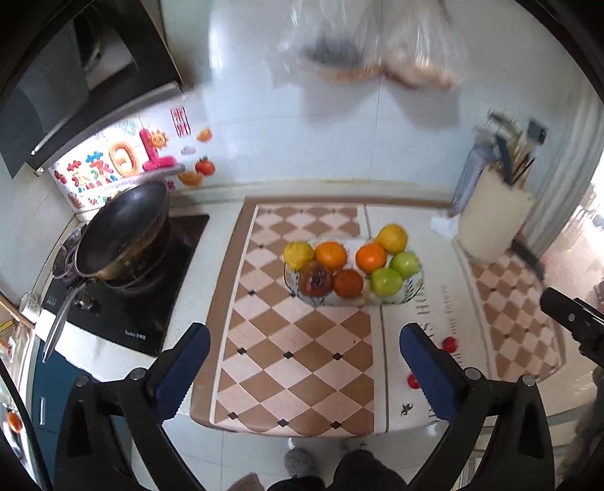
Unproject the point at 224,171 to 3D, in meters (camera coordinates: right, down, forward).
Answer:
(-0.220, -0.235, 0.582)

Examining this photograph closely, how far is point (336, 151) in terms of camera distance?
0.529m

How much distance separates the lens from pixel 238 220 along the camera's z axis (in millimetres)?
591

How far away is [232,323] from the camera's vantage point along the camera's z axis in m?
0.415

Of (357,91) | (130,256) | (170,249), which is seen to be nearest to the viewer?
(130,256)

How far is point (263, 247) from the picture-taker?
528 millimetres

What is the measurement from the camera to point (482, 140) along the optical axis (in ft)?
1.409

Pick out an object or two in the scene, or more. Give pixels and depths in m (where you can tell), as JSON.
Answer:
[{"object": "black wok", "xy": [123, 230], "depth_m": 0.497}, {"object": "patterned glass plate", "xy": [414, 287]}, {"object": "dark bruised red fruit", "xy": [316, 280], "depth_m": 0.388}]

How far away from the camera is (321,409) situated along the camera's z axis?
31.3 centimetres

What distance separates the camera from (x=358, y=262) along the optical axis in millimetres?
444

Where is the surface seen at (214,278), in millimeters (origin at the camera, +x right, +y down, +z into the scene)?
(-196, 48, 481)

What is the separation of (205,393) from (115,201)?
56.0cm

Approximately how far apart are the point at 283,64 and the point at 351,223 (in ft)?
1.339

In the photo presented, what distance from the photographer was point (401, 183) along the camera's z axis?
0.589 metres

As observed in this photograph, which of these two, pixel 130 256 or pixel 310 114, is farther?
pixel 310 114

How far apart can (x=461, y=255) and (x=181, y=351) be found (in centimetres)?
60.5

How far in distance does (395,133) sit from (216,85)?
0.433 metres

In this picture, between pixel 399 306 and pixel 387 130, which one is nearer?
pixel 399 306
